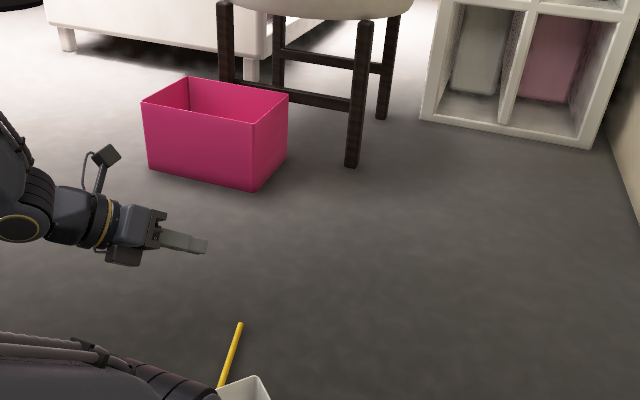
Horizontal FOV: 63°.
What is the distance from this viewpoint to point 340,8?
140.9 centimetres

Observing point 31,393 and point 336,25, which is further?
point 336,25

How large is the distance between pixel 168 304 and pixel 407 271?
21.79 inches

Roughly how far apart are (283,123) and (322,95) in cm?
14.9

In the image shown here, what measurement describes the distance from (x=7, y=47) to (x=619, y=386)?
2823 millimetres

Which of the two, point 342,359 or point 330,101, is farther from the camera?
point 330,101

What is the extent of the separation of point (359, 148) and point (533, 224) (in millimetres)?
560

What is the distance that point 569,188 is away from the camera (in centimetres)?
165.1

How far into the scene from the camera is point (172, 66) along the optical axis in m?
2.435

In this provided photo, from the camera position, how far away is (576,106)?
6.674 feet

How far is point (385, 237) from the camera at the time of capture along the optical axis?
1358 millimetres

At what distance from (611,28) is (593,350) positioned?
1198mm

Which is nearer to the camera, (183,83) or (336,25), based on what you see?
(183,83)

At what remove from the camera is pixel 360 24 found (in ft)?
4.712

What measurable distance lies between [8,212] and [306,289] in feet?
2.340

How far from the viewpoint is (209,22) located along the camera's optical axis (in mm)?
2169

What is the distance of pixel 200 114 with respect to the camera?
1426 mm

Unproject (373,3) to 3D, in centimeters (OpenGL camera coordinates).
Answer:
(14.9, 54.6, -143.7)

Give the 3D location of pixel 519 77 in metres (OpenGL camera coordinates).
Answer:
(0.716, 0.440, -1.857)

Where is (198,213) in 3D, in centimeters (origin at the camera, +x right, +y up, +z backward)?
(-32.9, -3.6, -140.0)

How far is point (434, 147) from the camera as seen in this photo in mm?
1851

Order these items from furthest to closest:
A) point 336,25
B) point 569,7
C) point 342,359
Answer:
point 336,25
point 569,7
point 342,359

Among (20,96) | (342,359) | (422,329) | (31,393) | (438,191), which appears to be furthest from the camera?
(20,96)
